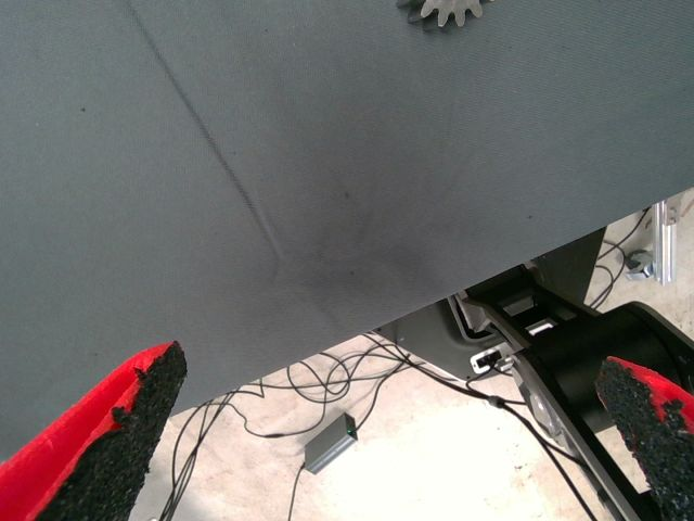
Let me check the distance from point (423, 263) to point (50, 94). (Unit: inches)
Answer: around 7.7 inches
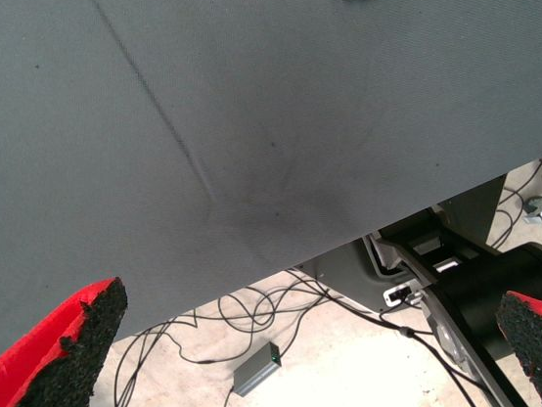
Let me check the distance from point (321, 189) to point (290, 404). (Unit: inches)
Answer: around 57.3 inches
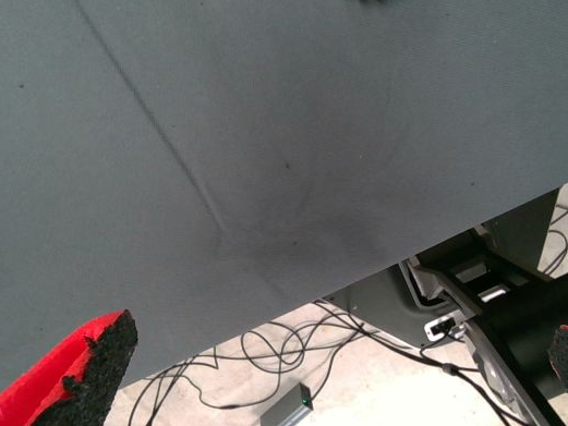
Let me check the distance from point (8, 210) to point (463, 415). (Unit: inches)
Answer: around 62.0 inches
